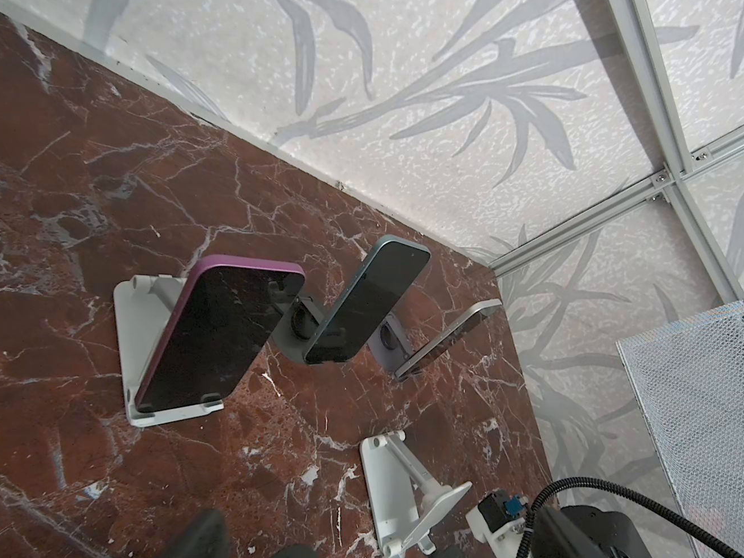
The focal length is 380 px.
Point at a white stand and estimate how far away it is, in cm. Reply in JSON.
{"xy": [395, 471], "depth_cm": 44.1}
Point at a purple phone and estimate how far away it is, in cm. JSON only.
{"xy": [226, 315], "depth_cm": 23.6}
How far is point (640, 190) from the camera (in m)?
0.733
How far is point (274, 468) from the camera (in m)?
0.347
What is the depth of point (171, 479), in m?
0.287
